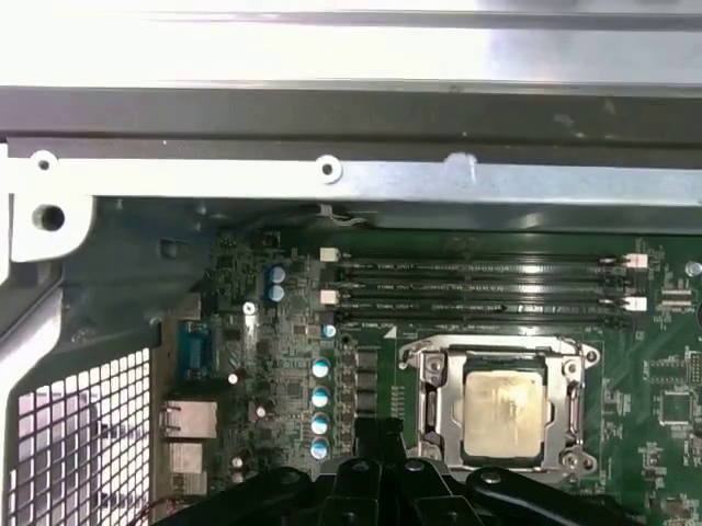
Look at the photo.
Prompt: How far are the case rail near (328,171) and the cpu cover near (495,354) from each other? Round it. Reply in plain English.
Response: I get 17 centimetres.

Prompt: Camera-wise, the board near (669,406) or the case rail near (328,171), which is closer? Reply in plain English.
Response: Closer: the case rail

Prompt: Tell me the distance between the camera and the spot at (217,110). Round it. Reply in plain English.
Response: I'd estimate 7 centimetres.

